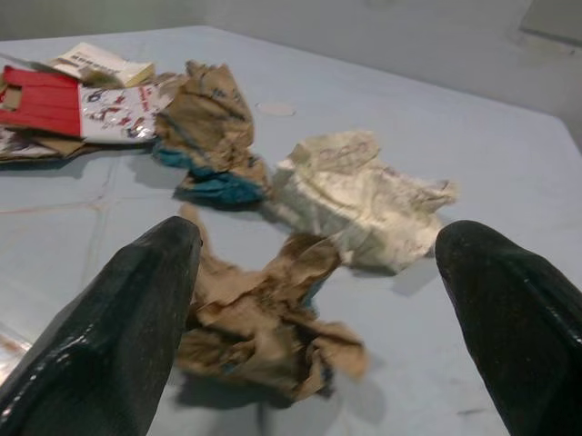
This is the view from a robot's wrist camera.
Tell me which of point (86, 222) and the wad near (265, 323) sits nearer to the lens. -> Of point (86, 222) and the wad near (265, 323), nearest the camera position is the wad near (265, 323).
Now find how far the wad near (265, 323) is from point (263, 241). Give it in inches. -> The direct distance between point (263, 241) and the wad near (265, 323) works out to 4.2 in.
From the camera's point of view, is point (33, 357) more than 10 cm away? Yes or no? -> no
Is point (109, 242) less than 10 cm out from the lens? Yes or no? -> no
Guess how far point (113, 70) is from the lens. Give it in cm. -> The distance from the camera to point (113, 70) is 45.3 cm.
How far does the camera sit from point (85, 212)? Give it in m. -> From where the picture was taken, point (85, 212) is about 0.239 m away.
